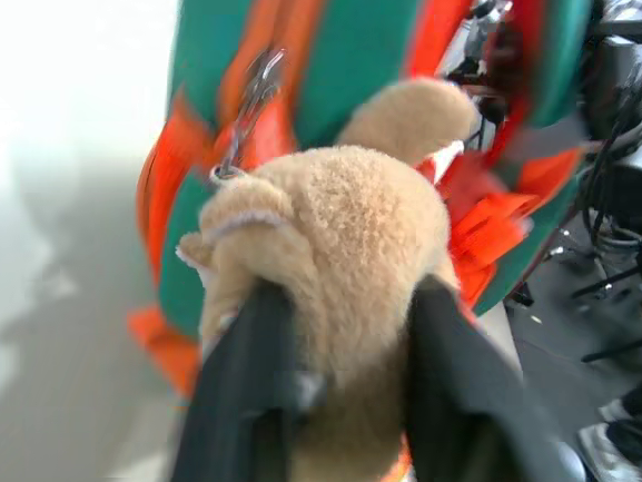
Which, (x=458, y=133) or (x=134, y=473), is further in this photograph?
(x=134, y=473)

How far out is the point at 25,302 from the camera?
0.187m

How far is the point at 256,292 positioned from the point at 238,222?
0.014 m

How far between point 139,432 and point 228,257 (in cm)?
12.7

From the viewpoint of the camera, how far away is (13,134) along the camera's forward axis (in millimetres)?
254

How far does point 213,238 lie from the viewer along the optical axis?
8.4 cm

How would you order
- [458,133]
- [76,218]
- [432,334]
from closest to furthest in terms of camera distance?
[432,334] → [458,133] → [76,218]

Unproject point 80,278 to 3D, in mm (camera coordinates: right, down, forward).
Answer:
(-116, 18, 207)

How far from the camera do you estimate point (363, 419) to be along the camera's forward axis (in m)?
0.072

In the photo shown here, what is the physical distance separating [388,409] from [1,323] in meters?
0.177

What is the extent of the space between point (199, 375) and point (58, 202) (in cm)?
21.2

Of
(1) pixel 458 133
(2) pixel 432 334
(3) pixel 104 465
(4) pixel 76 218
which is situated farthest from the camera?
(4) pixel 76 218

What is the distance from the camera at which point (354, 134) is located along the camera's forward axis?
0.373ft

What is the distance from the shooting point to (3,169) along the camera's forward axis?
0.232 meters

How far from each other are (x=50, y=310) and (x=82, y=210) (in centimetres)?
6.8

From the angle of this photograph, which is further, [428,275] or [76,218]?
[76,218]

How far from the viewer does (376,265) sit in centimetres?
7.3

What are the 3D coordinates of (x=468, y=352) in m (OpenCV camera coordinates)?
(0.021, 0.016, 0.064)

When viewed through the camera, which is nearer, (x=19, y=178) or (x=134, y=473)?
(x=134, y=473)

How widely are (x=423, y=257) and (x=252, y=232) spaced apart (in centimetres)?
3.1

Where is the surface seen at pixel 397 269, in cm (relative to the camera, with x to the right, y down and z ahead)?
(1.3, 0.5, 7.3)

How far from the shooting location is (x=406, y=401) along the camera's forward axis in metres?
0.073

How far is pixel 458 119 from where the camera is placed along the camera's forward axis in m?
0.109
